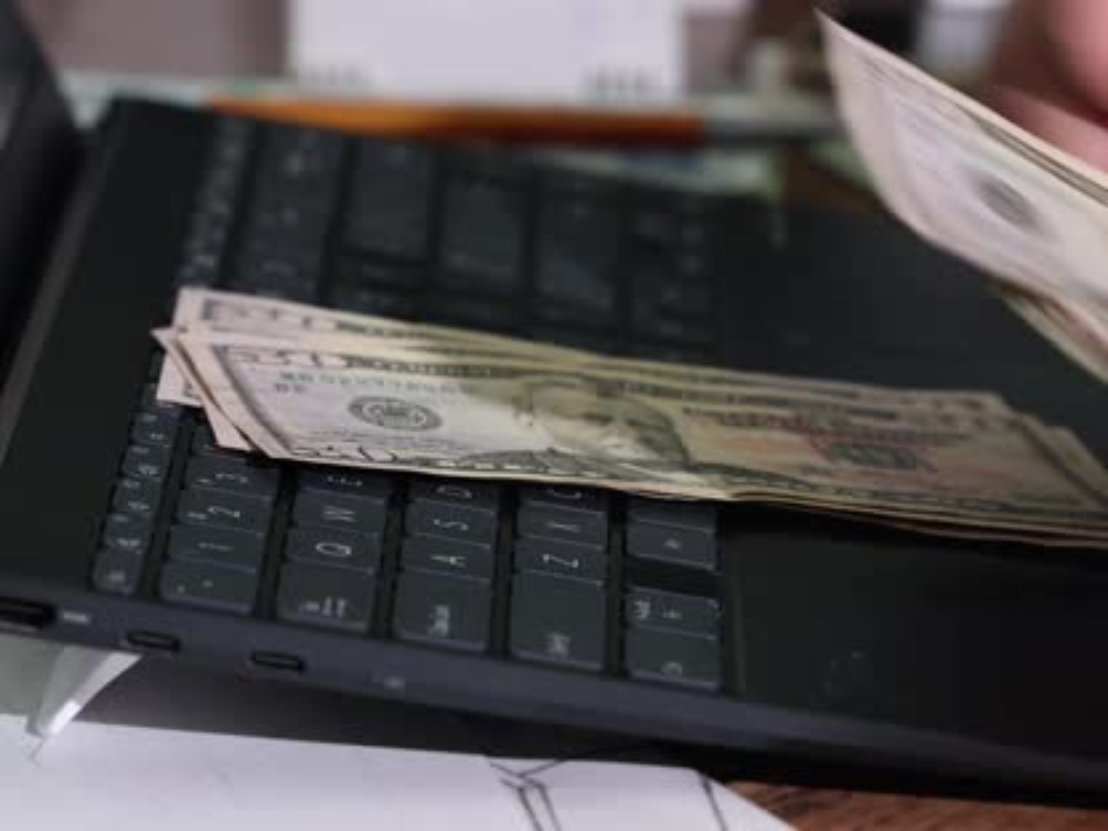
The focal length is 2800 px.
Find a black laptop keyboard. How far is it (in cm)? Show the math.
Location: (438, 526)
Edge pixels: (177, 280), (720, 552)
Apparent span = sqrt((720 - 177)^2 + (552 - 280)^2) = 607 px
True span: about 9.1 cm
Distance = focal length * true span / apparent span = 2800 * 9.1 / 607 = 42.0 cm
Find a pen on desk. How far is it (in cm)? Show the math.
Location: (523, 123)
Edge pixels: (209, 102), (827, 129)
Apparent span = sqrt((827 - 209)^2 + (129 - 102)^2) = 619 px
True span: about 13.2 cm
Distance = focal length * true span / apparent span = 2800 * 13.2 / 619 = 59.7 cm
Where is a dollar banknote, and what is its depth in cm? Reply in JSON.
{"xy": [661, 432], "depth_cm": 44.3}
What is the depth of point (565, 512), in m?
0.420
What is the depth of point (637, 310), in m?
0.497
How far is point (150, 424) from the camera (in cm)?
41.3
